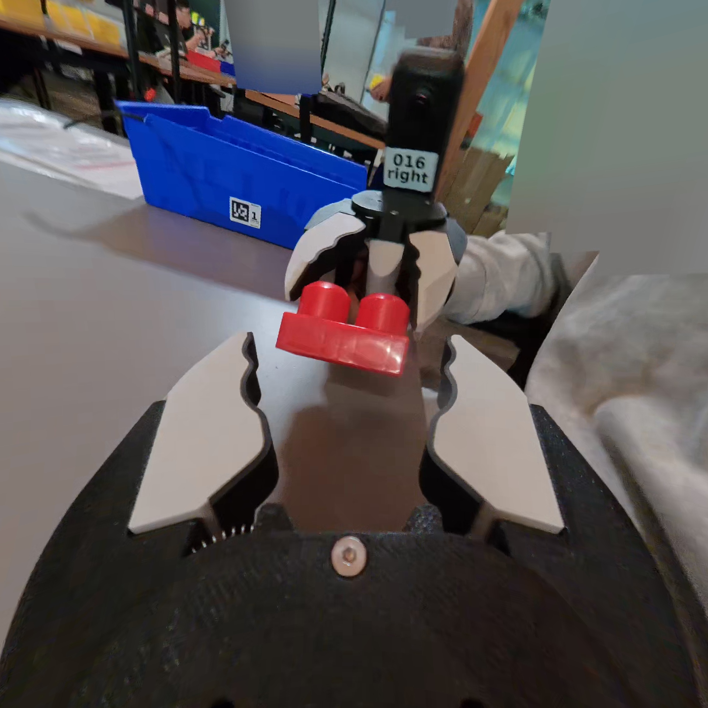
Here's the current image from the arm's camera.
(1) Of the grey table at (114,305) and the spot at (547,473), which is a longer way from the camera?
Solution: grey table at (114,305)
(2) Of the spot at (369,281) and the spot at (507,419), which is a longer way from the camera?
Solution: spot at (369,281)
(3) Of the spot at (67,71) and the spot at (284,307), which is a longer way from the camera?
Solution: spot at (67,71)
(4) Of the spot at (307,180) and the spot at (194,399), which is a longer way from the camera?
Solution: spot at (307,180)
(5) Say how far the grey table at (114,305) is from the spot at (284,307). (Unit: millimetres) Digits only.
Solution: 140
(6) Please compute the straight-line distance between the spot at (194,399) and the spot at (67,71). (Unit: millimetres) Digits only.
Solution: 7124
